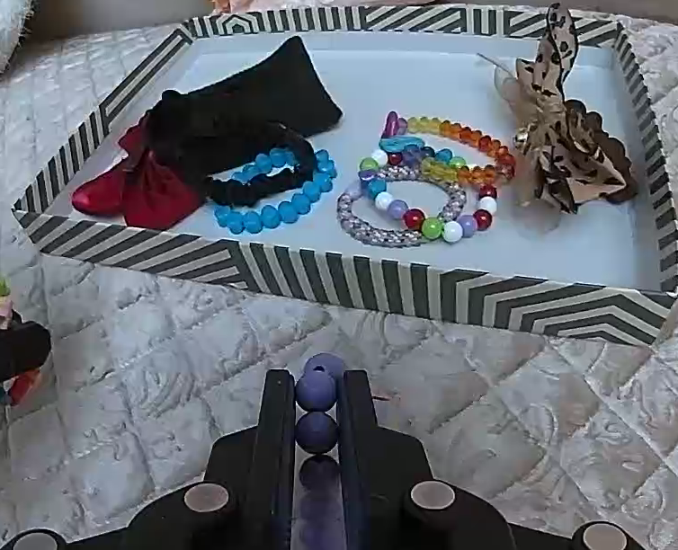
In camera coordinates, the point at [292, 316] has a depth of 24.1 cm.
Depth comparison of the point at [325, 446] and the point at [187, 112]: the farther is the point at [187, 112].
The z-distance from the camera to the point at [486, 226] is 25.0 cm.
